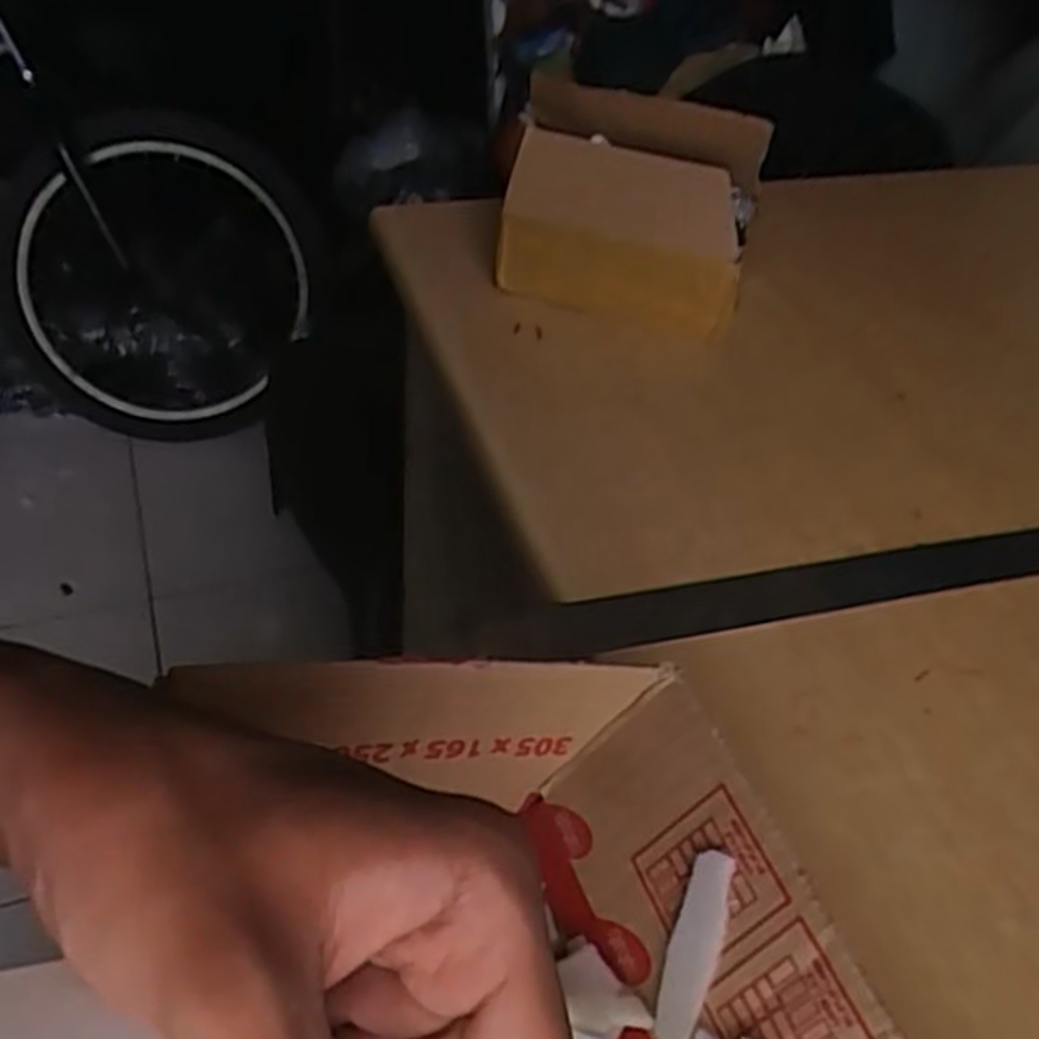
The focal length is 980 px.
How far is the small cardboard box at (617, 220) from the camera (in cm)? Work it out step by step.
Opposite edges: (511, 136), (758, 189)
Actual span ≈ 14.4 cm
Span in the image = √((758 − 511)² + (189 − 136)²) = 253 px
Depth = focal length × actual span / span in the image = 980 × 14.4 / 253 = 55.8 cm
